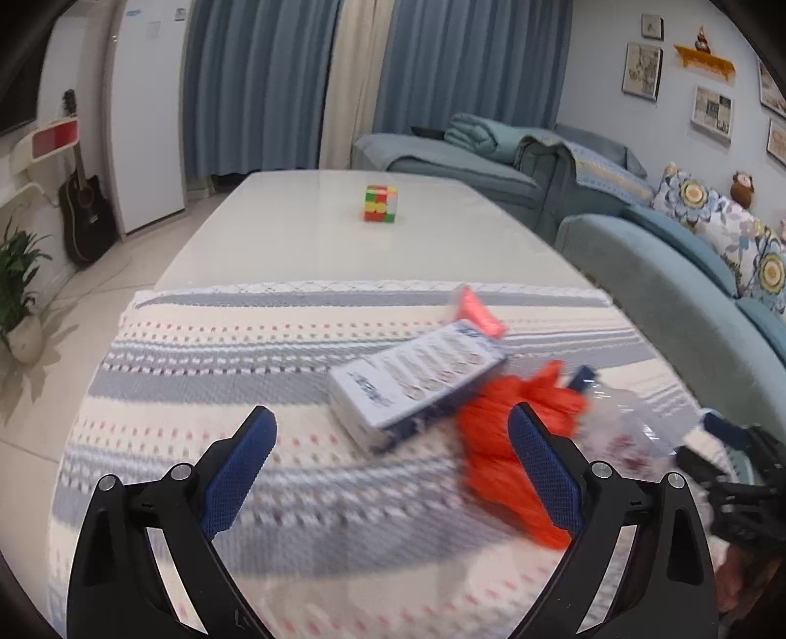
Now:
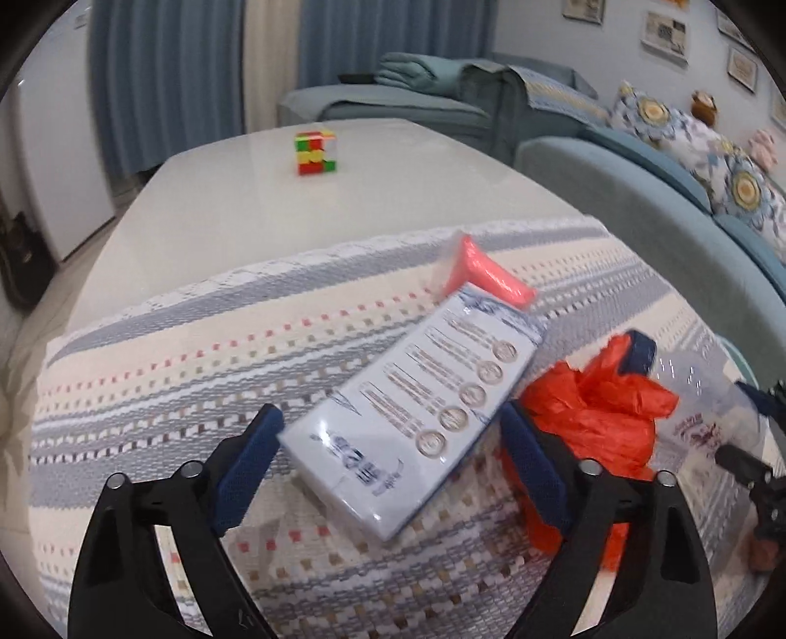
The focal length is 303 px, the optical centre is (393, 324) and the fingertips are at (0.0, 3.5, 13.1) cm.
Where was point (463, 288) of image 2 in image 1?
[459, 321]
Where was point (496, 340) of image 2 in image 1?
[470, 352]
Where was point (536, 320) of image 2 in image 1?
[510, 351]
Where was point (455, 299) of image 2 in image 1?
[451, 325]
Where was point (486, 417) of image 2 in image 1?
[451, 389]
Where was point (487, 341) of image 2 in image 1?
[463, 351]
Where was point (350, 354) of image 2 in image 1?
[378, 348]
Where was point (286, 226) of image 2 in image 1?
[348, 259]
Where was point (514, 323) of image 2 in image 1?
[486, 345]
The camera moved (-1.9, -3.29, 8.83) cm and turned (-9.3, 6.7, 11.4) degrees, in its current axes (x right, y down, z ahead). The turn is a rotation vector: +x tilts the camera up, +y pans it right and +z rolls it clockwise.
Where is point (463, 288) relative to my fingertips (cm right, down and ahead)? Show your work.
In image 1: (459, 321)
Lens distortion: small
Corrected for the turn = (459, 321) rotated by (9.3, -6.7, -11.4) degrees = (417, 262)
Parallax in x = 417 - 463 = -46 px
Pixels from centre = 417 - 393 = 24 px
Depth = (focal length * move right - pixels from centre * move ahead) / parallax = (303 * (-1.9) - 24 * 8.83) / (-46) = (-575.7 - 211.92) / (-46) = -787.62 / (-46) = 17.1 cm
Right of the camera ~ 4.1 cm
Down from the camera ~ -2.1 cm
From the fingertips = (right, down, depth) - fingertips = (4.1, -2.1, 17.1) - (0.0, 3.5, 13.1) = (4.1, -5.6, 4.0) cm
If I closed now, would that point be between the fingertips? no
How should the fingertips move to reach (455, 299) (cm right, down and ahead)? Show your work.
In image 1: (451, 325)
Lens distortion: small
Corrected for the turn = (451, 325) rotated by (9.3, -6.7, -11.4) degrees = (410, 268)
Parallax in x = 410 - 455 = -45 px
Pixels from centre = 410 - 393 = 17 px
Depth = (focal length * move right - pixels from centre * move ahead) / parallax = (303 * (-1.9) - 17 * 8.83) / (-45) = (-575.7 - 150.11) / (-45) = -725.81 / (-45) = 16.1 cm
Right of the camera = (x - centre x) * depth / focal length = (455 - 393) * 16.1 / 303 = 3.3 cm
Down from the camera = (y - centre y) * depth / focal length = (299 - 324) * 16.1 / 303 = -1.3 cm
From the fingertips = (right, down, depth) - fingertips = (3.3, -1.3, 16.1) - (0.0, 3.5, 13.1) = (3.3, -4.8, 3.0) cm
If I closed now, would that point be between the fingertips? no
